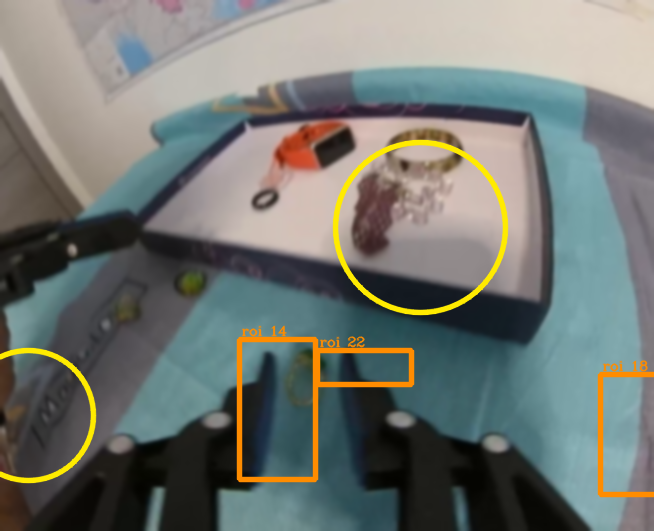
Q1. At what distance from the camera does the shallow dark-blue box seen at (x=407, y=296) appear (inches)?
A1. 5.1 in

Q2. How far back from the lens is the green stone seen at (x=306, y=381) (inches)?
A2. 5.4 in

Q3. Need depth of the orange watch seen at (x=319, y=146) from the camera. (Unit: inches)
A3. 9.4 in

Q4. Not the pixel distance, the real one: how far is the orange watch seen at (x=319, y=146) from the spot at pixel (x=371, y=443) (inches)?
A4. 8.7 in

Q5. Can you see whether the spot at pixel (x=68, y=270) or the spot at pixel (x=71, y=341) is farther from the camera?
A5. The spot at pixel (x=68, y=270)

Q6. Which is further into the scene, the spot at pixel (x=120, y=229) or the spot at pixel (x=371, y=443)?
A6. The spot at pixel (x=120, y=229)

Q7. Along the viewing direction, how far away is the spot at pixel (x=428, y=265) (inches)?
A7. 6.3 in

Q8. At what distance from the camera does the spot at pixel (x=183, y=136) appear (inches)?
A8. 19.4 in

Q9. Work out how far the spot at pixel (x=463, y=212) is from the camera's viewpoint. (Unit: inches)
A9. 7.0 in

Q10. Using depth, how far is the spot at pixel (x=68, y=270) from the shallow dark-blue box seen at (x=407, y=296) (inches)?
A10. 15.2 in

